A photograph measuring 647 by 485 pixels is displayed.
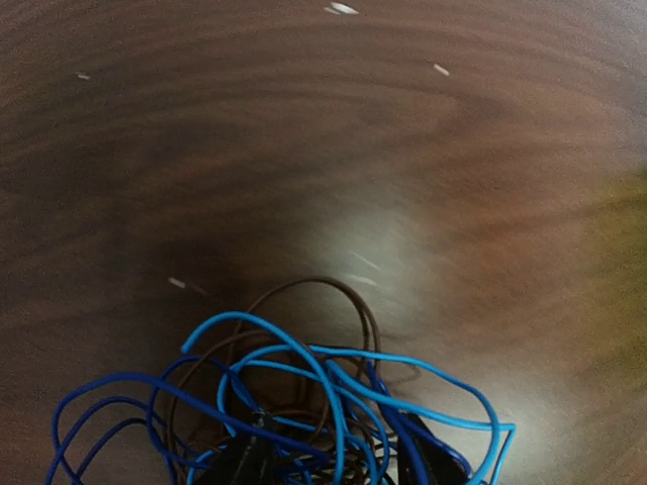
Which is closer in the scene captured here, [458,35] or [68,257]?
[68,257]

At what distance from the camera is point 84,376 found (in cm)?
10.3

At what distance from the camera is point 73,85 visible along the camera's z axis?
4.42 inches

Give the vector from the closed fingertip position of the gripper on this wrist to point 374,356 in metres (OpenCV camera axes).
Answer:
(0.014, -0.016, 0.024)

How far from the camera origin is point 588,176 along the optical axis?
5.66 inches

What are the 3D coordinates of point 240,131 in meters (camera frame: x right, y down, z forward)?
(-0.035, -0.046, 0.121)

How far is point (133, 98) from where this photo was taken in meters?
0.116

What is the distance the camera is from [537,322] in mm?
130

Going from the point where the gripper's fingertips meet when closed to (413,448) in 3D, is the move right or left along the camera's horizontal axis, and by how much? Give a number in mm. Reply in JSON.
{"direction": "right", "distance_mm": 19}

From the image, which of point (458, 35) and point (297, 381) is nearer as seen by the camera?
point (297, 381)

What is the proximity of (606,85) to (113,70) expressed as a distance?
0.285 meters

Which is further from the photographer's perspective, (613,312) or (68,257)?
(613,312)

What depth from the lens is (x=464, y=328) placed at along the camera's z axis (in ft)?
0.410

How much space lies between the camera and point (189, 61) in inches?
4.75

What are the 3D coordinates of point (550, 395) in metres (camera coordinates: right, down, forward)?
(0.103, 0.068, 0.128)

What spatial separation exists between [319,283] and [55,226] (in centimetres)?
11.1

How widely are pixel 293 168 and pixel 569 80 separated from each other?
173 millimetres

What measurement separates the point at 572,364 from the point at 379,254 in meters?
0.114

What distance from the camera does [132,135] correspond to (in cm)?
11.5

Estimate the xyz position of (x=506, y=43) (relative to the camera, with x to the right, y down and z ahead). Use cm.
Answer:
(9.6, -11.4, 14.5)

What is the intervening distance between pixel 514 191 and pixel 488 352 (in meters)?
0.070

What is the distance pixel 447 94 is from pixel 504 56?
0.173 ft

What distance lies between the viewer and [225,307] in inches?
4.49

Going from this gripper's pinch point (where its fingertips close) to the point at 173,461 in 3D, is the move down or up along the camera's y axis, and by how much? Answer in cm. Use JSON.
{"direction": "down", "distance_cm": 2.7}

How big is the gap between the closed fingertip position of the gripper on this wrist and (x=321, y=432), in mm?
21
